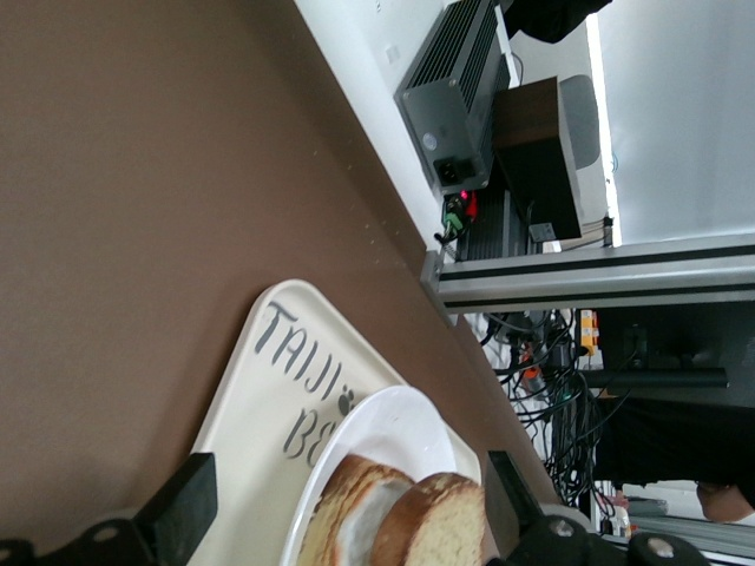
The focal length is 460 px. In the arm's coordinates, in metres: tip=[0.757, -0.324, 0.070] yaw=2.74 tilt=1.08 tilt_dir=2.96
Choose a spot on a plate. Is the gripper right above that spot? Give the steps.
Plate: pixel (394, 429)
Spot straight below the gripper: (218, 442)
Offset right in the image ≈ 0.147 m
Offset up in the image ≈ -0.020 m (measured in the arm's xy plane; from this camera angle, the point appears above the landing spot)
Image right, in the arm's axes = (cos(yaw), sin(yaw)) = (cos(2.74), sin(2.74)) = (-0.920, 0.391)
Image up, in the arm's axes = (-sin(yaw), cos(yaw)) = (-0.391, -0.920)
Move = offset right × image right + offset up × image up = 0.147 × (-0.920, 0.391) + (-0.020) × (-0.391, -0.920) = (-0.127, 0.076) m
New position = tip + move = (0.757, -0.324) + (-0.127, 0.076) = (0.630, -0.248) m
Length of the move = √((-0.127)² + 0.076²) = 0.148 m
Lined up (within 0.02 m)? 0.148 ≥ 0.02, so no
